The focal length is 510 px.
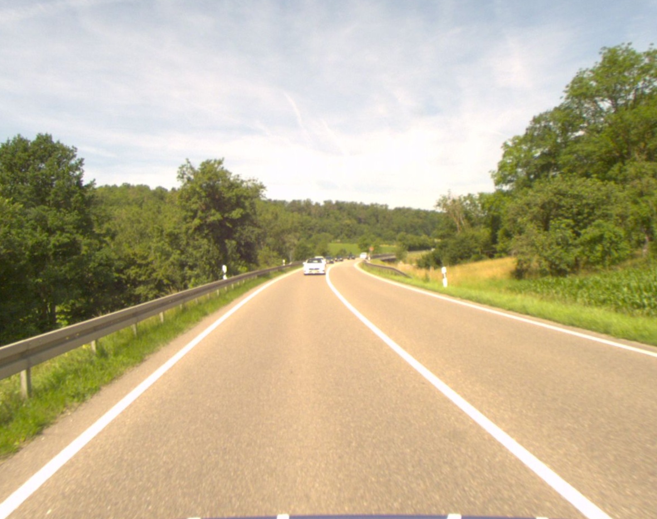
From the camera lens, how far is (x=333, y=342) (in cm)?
979

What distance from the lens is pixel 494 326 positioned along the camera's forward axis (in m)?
11.7

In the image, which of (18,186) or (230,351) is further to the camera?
(18,186)

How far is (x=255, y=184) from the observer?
47.3 m

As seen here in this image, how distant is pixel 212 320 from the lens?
44.5ft

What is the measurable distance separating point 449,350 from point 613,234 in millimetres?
27742

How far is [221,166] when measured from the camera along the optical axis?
3266cm

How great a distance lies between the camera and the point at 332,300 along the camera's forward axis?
746 inches

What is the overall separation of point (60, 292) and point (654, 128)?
61.7 meters

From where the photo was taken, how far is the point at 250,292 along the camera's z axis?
77.3ft

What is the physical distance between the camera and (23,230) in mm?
45420

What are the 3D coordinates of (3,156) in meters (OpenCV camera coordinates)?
(-34.26, -10.82, 50.15)

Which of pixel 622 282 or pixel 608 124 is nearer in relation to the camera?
pixel 622 282

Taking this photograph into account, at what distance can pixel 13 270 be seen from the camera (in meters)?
24.4

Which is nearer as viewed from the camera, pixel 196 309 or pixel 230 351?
pixel 230 351

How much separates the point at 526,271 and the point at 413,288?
562 inches

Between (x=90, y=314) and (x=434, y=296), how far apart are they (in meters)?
47.4

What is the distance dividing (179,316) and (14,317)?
58.4 feet

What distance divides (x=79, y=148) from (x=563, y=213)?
48109 millimetres

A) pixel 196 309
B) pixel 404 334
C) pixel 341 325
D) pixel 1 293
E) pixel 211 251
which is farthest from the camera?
pixel 211 251

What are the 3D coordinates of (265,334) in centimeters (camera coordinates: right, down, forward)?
(-143, 163, 1080)

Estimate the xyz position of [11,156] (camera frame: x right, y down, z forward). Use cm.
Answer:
(-3280, -1059, 4931)

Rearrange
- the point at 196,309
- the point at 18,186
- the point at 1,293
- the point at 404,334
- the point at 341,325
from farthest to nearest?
the point at 18,186, the point at 1,293, the point at 196,309, the point at 341,325, the point at 404,334
